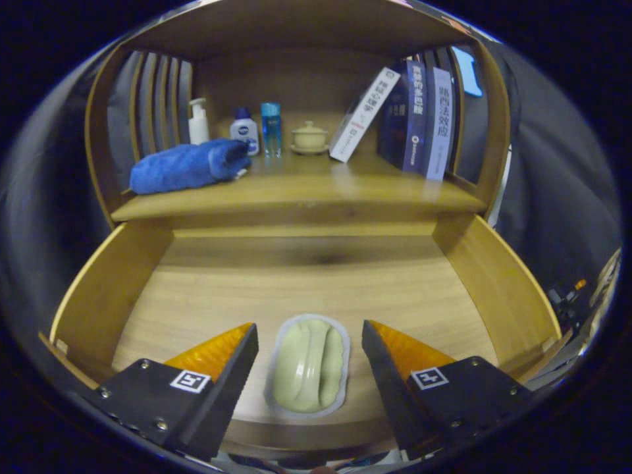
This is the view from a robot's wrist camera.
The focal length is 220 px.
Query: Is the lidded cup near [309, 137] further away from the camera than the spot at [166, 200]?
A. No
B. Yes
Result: B. Yes
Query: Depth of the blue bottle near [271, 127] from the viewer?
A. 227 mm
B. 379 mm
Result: B. 379 mm
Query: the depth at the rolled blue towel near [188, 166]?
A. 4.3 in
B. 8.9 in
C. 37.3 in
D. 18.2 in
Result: B. 8.9 in
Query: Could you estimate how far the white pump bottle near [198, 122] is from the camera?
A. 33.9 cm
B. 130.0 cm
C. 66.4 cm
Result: A. 33.9 cm
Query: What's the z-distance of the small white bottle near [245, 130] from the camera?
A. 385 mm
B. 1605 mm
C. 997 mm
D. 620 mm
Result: A. 385 mm
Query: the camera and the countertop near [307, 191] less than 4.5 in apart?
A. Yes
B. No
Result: B. No
